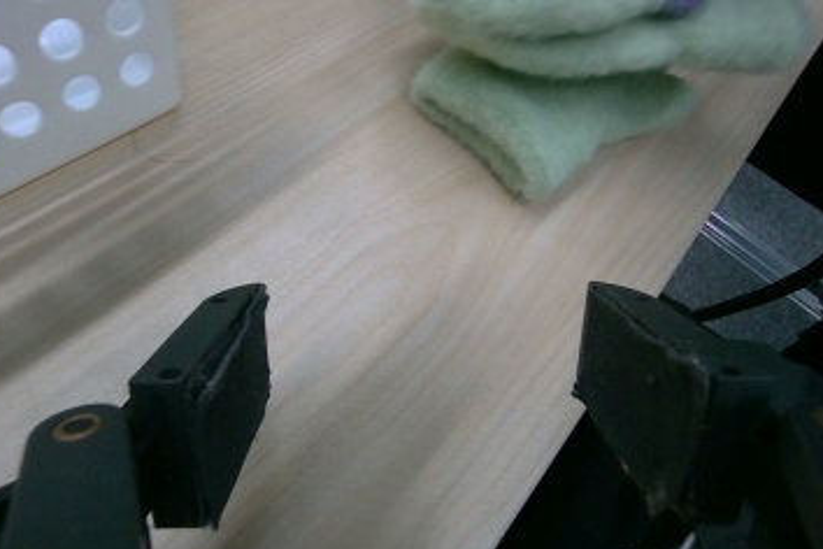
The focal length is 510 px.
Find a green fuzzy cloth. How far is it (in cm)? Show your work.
Position in the image: (545, 38)
Edge pixels: (447, 38), (807, 38)
Size in the image = 807 − 447 = 360 px
Real size ≈ 11.4 cm
Distance = focal length × real size / size in the image = 510 × 11.4 / 360 = 16.1 cm
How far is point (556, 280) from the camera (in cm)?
15.5
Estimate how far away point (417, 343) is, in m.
0.135
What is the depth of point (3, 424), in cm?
10.5
